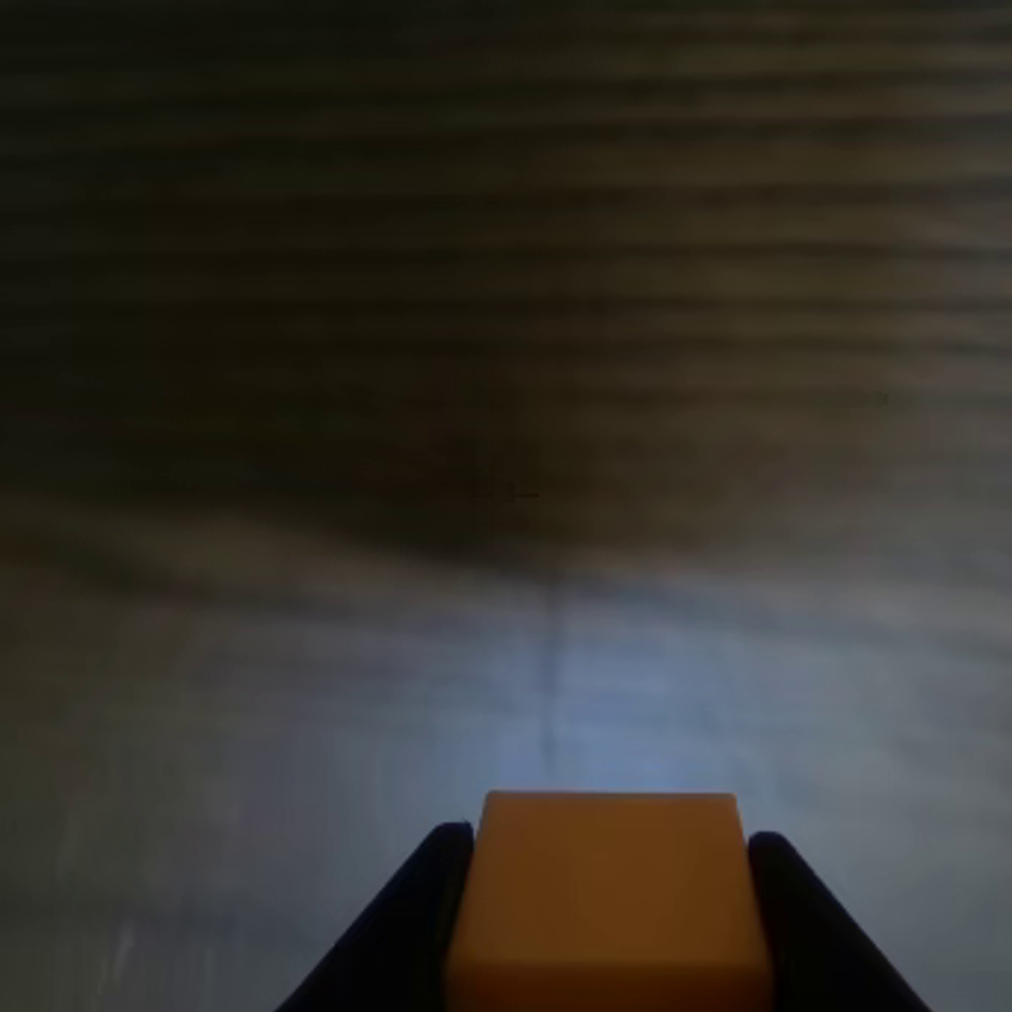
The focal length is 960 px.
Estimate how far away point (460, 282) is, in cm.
14.2
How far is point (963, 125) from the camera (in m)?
0.137
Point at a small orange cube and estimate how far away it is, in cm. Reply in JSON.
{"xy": [608, 957], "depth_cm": 7.1}
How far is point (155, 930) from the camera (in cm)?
16.8
